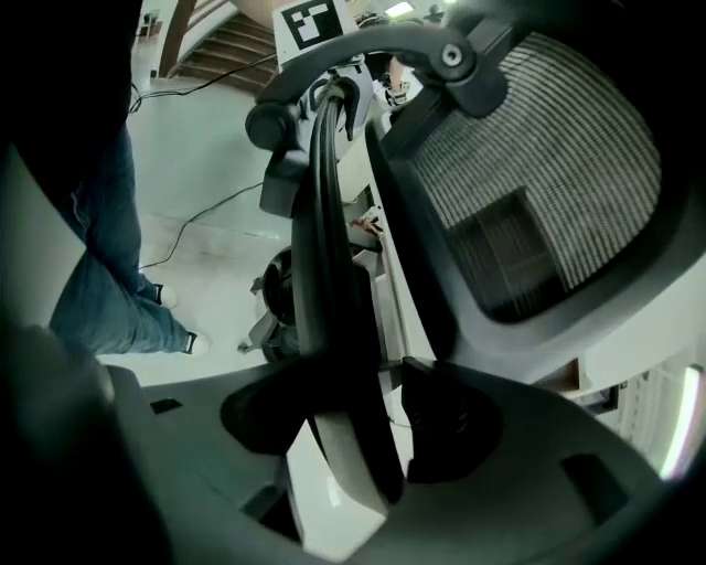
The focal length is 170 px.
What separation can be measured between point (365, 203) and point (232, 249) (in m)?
1.267

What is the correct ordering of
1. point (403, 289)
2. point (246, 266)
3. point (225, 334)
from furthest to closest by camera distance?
point (246, 266) > point (225, 334) > point (403, 289)

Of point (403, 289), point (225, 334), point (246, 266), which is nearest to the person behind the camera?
point (403, 289)

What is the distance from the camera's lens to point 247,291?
947mm

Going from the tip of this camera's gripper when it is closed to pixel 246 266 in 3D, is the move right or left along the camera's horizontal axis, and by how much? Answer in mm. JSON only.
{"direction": "left", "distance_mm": 712}

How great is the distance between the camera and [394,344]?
1.001 m

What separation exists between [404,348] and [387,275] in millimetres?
329

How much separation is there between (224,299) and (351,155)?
129.2 cm

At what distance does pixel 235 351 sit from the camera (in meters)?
0.787

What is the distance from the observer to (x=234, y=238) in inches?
33.26

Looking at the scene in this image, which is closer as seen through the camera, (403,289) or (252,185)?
(403,289)

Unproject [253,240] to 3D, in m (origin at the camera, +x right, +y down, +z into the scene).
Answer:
(-0.611, -0.231, 0.893)

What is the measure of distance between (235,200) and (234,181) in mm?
147

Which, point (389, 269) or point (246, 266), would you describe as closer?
point (389, 269)

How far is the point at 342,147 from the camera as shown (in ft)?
4.802

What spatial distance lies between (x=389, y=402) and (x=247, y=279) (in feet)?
3.471

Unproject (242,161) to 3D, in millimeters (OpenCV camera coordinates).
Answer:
(-777, -803, 872)

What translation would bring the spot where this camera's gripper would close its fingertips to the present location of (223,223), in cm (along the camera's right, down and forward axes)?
(-71.8, -35.6, 64.4)

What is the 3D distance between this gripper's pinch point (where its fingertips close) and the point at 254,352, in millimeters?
1030

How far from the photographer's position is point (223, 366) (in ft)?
2.337

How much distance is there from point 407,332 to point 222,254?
115.5 cm

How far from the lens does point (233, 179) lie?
81.1 centimetres

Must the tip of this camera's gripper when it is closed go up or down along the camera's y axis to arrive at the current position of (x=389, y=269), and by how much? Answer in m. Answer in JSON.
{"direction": "up", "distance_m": 0.093}

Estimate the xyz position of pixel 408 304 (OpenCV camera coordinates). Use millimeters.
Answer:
(220, 105, 668)

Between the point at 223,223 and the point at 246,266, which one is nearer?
the point at 223,223

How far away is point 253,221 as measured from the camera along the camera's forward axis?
86.4 cm

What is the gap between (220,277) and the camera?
0.856m
